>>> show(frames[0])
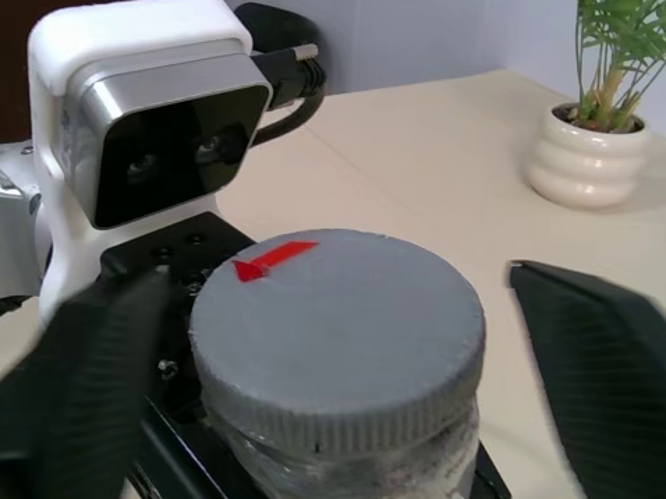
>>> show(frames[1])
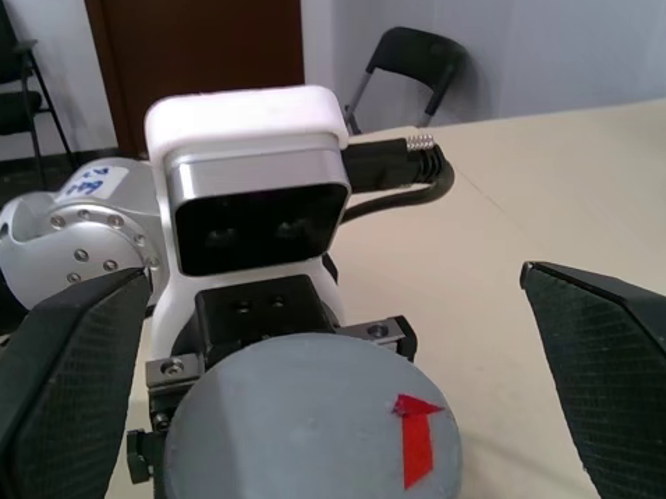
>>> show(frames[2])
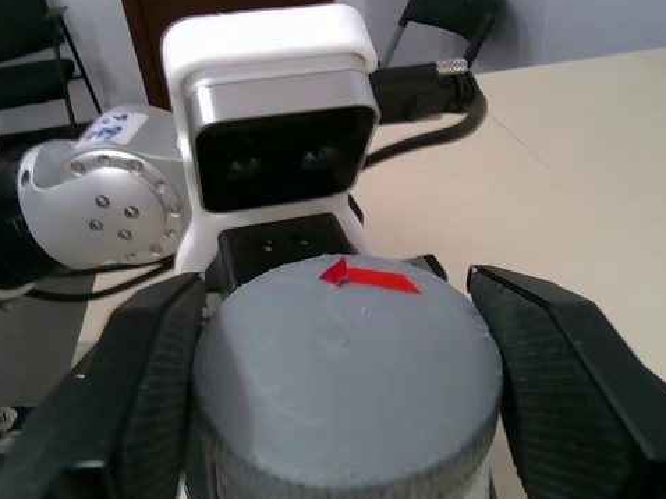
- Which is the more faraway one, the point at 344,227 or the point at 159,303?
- The point at 344,227 is further away.
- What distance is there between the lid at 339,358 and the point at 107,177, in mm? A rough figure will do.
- Just about 162 mm.
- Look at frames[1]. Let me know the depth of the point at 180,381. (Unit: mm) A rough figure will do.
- I'd say 138 mm.
